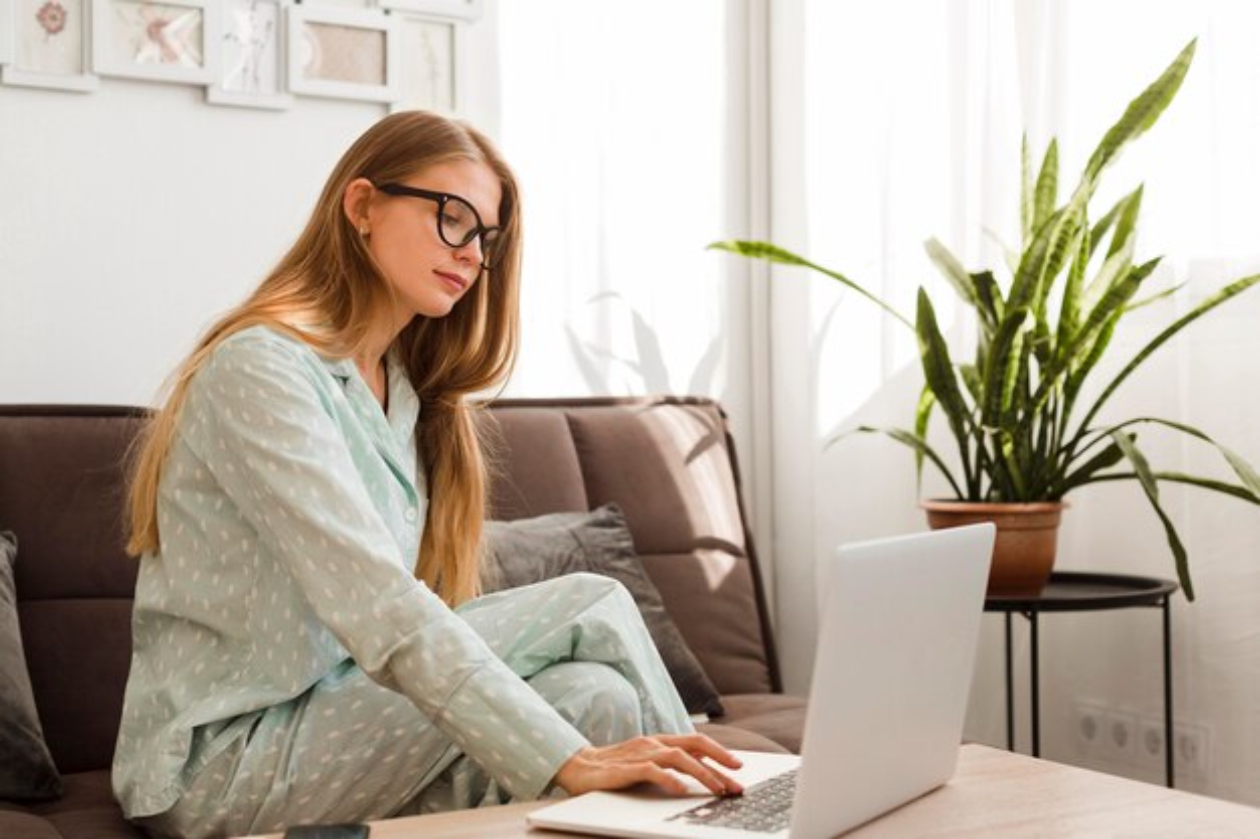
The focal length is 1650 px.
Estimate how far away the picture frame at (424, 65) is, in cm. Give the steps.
Endpoints: (428, 17), (429, 110)
True span ~ 18.4 cm
Span in pixels = sqrt((429 - 428)**2 + (110 - 17)**2) = 93 px
Distance from the camera = focal length * true span / span in pixels = 1650 * 18.4 / 93 = 326.5 cm
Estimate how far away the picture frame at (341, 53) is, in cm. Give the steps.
Endpoints: (287, 50), (396, 50)
True span ~ 20.8 cm
Span in pixels = 396 - 287 = 109 px
Distance from the camera = focal length * true span / span in pixels = 1650 * 20.8 / 109 = 314.9 cm
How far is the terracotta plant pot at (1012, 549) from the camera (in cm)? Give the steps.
Endpoints: (922, 506), (1065, 506)
True span ~ 23.8 cm
Span in pixels = 1065 - 922 = 143 px
Distance from the camera = focal length * true span / span in pixels = 1650 * 23.8 / 143 = 274.6 cm
